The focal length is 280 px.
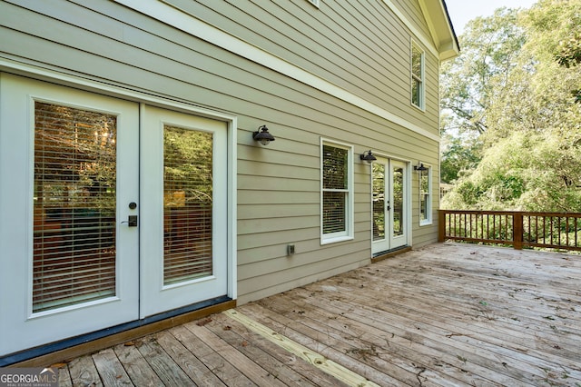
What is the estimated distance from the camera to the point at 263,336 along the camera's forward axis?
227cm

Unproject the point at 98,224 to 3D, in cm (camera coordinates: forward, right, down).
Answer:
(214, -144, 24)

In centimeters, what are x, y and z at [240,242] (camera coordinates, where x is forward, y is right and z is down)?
(291, -51, 50)

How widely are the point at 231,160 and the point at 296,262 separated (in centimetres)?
150

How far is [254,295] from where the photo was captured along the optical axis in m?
3.04

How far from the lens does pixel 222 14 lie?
9.05 ft

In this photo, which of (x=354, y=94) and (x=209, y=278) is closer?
(x=209, y=278)

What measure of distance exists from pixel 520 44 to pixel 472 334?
16330mm

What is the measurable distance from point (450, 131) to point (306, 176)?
1561cm

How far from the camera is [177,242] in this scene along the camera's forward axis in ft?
8.38

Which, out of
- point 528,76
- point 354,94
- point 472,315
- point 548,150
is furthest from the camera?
point 528,76

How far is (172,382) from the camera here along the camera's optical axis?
1689 mm

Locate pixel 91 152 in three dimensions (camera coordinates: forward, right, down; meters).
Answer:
(2.11, -1.48, -0.31)

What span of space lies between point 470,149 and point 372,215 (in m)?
13.5

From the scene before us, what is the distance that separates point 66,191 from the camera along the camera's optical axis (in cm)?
202

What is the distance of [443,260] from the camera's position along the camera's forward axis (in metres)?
5.15

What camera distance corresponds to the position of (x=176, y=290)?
8.21ft

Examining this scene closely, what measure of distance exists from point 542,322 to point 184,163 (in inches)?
139

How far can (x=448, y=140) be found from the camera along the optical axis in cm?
1612

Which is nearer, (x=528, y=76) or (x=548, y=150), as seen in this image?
(x=548, y=150)

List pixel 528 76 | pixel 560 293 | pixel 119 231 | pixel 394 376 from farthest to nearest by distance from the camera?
pixel 528 76, pixel 560 293, pixel 119 231, pixel 394 376

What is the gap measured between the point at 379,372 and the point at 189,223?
75.4 inches

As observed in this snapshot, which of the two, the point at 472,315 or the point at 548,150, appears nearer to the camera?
the point at 472,315
